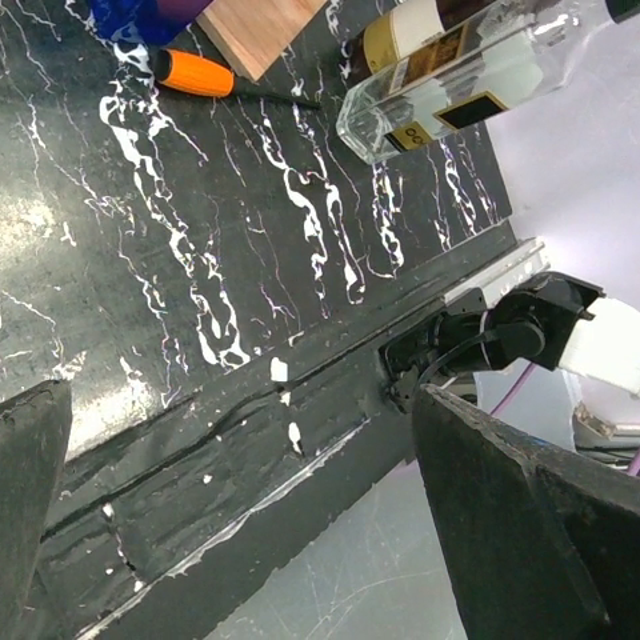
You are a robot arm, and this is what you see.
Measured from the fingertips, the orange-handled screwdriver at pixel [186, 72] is 336mm away.
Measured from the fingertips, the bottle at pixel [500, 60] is 405mm away.
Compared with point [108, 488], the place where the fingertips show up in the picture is higher.
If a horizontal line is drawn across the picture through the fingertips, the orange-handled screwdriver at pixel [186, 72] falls above it.
